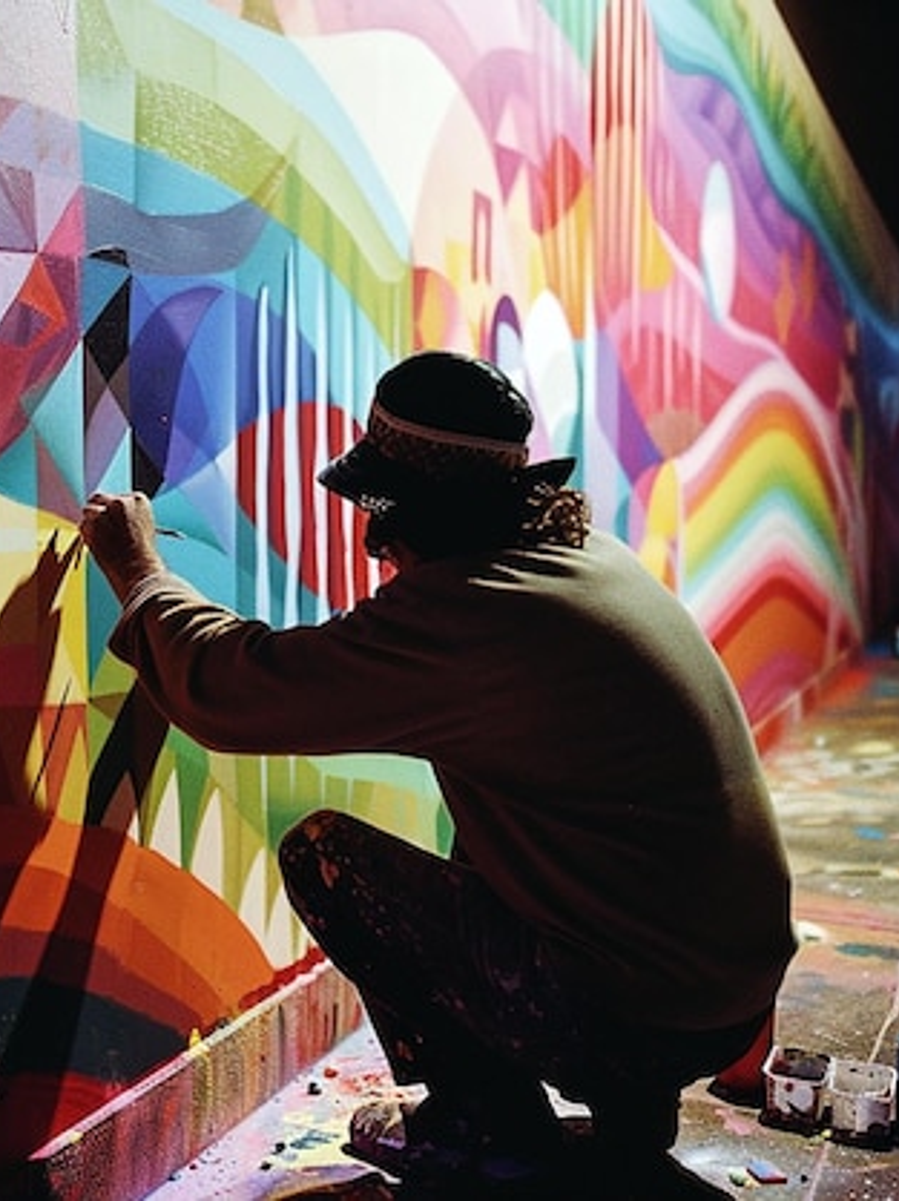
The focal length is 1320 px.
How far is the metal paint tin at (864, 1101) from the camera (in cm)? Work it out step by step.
Opposite edges: (861, 1061), (861, 1145)
Physical size: about 17.9 cm
Apparent size = 1145 - 1061 = 84 px
Depth = focal length * physical size / apparent size = 1320 * 17.9 / 84 = 281.3 cm
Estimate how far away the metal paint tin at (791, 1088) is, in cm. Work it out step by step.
Opposite edges: (794, 1046), (794, 1130)
Physical size: about 18.0 cm
Apparent size = 1130 - 1046 = 84 px
Depth = focal length * physical size / apparent size = 1320 * 18.0 / 84 = 282.9 cm
